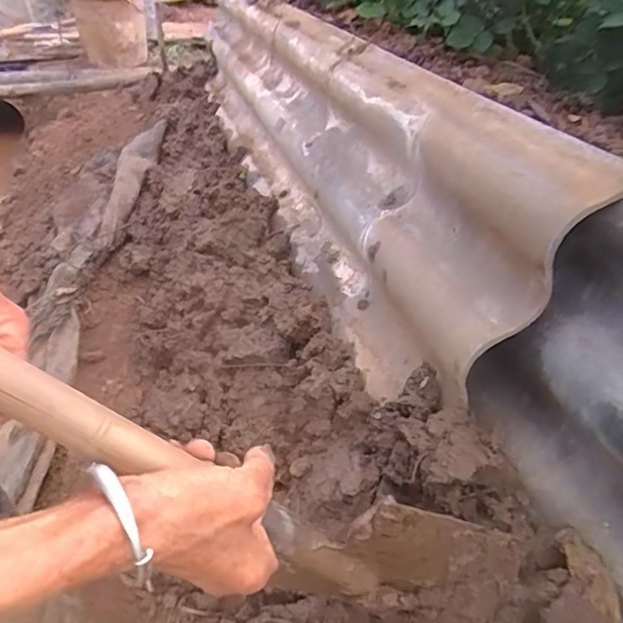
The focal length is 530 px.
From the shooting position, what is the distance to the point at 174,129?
1420 millimetres

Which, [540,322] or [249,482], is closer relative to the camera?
[249,482]

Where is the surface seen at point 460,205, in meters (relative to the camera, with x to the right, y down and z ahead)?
(0.157, -0.112, 0.565)

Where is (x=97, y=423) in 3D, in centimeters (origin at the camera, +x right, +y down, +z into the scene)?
(-11.5, 6.0, 28.4)

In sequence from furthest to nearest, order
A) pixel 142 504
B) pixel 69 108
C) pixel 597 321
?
pixel 69 108 → pixel 597 321 → pixel 142 504

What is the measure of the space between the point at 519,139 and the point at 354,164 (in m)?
0.323

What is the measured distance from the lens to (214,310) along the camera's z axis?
759mm

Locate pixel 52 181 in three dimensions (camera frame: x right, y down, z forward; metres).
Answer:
(-0.800, -0.402, 1.626)

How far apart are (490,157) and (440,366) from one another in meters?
0.207

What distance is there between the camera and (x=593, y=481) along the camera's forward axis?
1.560 ft

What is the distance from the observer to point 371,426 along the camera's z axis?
539 mm

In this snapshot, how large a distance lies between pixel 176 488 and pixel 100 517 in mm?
37

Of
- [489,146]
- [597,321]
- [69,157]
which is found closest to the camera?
[597,321]

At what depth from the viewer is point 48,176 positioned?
1.677 meters

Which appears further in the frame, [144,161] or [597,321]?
[144,161]

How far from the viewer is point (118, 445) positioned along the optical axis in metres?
0.287

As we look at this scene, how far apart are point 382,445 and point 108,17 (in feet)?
8.627

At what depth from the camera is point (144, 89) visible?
1.865m

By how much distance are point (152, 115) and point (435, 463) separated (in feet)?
5.317

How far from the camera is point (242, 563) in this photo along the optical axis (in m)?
0.284

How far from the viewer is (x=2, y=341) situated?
0.284 meters

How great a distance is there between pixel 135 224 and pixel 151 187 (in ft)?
0.438

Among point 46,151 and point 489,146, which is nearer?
point 489,146
